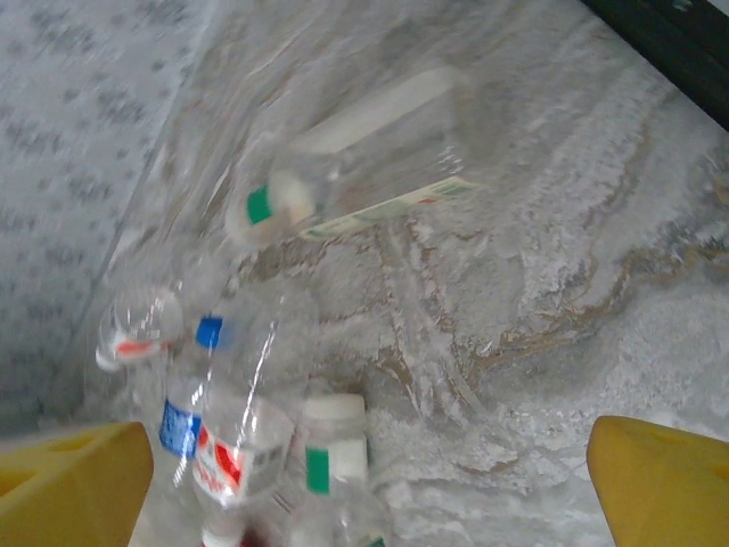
Input: The point at column 103, row 241 further away than the point at column 671, row 29? (Y/N)
Output: Y
Input: how far is the point at column 671, row 29 from the point at column 391, row 443 in real life
(in meters)
Output: about 0.266 m
Input: I want to know how far the point at column 132, row 114 is from the camera. (in meters)
Output: about 0.475 m
Input: Need depth of the point at column 449, row 492 from the camera. (in meters)
Output: about 0.275 m
Input: Need depth of the point at column 114, row 442 from the camera. (in meters)
Output: about 0.081 m
